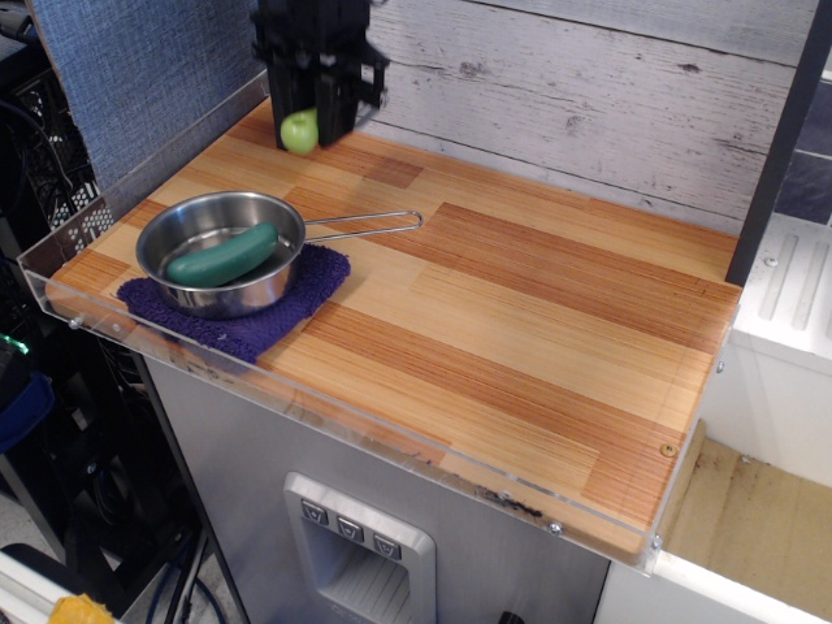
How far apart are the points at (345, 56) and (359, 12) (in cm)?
3.8
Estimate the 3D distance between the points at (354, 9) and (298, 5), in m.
0.036
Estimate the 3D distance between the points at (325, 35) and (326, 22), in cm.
0.7
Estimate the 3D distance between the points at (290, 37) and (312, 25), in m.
0.022
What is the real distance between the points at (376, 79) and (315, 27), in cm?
4.5
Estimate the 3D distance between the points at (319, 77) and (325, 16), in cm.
4.2
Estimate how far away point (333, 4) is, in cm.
45.5
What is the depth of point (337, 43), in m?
0.470
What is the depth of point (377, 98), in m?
0.470
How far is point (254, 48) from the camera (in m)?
0.506
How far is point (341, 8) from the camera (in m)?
0.463
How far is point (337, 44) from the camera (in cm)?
46.9
